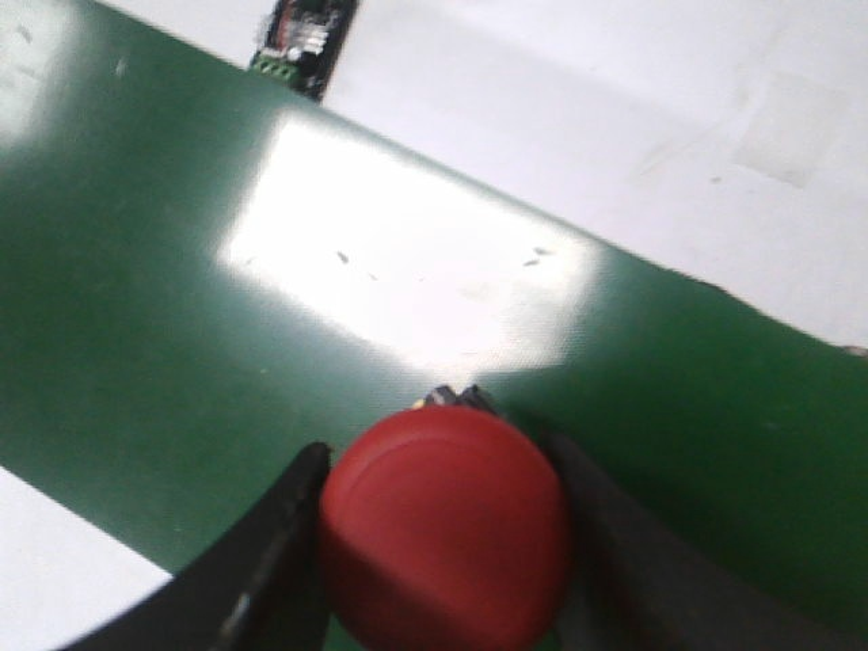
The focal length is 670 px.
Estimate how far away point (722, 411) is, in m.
0.19
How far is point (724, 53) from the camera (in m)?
0.27
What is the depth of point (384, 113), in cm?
28.7
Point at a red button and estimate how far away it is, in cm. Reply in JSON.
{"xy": [444, 530], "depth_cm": 8.9}
